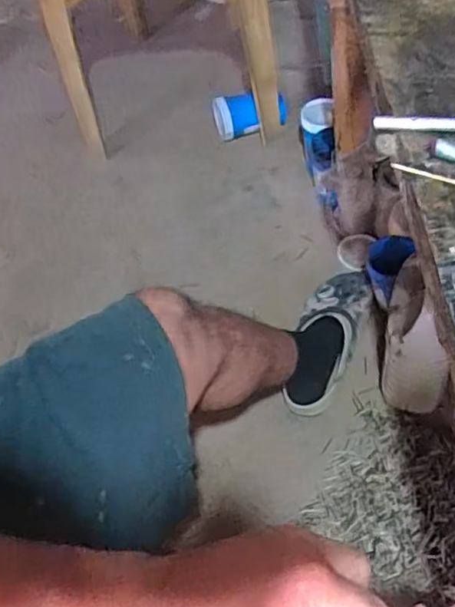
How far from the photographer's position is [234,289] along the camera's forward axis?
1.113 meters

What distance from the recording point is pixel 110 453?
48.8cm

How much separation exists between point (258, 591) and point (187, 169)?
1099mm

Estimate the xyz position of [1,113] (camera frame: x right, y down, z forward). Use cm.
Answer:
(-54.6, -47.0, 159.7)

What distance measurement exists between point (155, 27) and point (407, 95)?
1.169 meters

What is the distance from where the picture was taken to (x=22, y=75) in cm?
160.7

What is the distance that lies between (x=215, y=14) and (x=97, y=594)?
147.7 cm

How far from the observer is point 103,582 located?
29.0 centimetres

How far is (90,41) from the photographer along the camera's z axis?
1.583 m

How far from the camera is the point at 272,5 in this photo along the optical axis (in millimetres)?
1429

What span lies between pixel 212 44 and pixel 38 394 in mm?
1235

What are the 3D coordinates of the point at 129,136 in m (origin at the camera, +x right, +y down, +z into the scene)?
(-0.209, -0.375, 1.406)

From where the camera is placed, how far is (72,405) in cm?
48.7

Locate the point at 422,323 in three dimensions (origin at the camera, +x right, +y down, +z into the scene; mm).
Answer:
(256, 26, 744)

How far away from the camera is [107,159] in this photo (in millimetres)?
1372

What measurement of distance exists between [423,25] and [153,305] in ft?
1.348

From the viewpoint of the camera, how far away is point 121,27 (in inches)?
62.71
